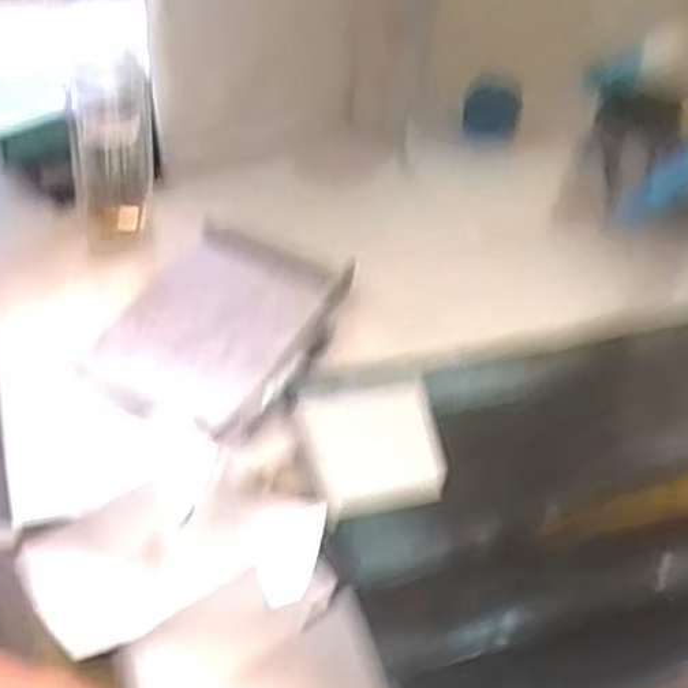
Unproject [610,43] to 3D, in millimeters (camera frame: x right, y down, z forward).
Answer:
(331, -374, 1110)

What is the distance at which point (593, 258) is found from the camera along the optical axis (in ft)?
3.070

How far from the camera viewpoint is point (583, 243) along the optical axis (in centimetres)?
93.4

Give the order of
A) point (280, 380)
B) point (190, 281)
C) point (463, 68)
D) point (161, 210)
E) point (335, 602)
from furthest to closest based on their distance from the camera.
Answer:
point (463, 68)
point (161, 210)
point (190, 281)
point (280, 380)
point (335, 602)

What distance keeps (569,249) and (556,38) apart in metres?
0.294

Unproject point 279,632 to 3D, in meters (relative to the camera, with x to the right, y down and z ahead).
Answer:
(-0.039, 0.171, 0.556)

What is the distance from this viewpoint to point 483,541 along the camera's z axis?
0.615m

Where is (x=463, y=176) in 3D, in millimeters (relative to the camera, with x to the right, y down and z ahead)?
(121, -170, 917)

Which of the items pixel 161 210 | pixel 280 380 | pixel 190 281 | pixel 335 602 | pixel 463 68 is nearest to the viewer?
pixel 335 602

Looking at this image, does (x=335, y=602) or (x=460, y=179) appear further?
(x=460, y=179)

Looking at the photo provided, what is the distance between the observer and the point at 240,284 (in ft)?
2.570

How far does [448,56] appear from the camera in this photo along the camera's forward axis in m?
0.953

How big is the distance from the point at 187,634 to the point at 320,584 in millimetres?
84

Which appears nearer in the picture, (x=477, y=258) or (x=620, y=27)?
(x=477, y=258)

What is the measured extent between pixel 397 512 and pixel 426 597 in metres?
0.083

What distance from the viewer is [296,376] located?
72.0 cm

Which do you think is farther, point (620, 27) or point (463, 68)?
point (620, 27)

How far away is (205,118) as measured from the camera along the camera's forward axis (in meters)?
0.930

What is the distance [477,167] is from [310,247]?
193 millimetres

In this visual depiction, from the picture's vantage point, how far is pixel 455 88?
100.2cm

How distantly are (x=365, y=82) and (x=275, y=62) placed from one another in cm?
10.8

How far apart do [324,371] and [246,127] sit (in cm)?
34.7

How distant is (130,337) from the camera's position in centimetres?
75.2
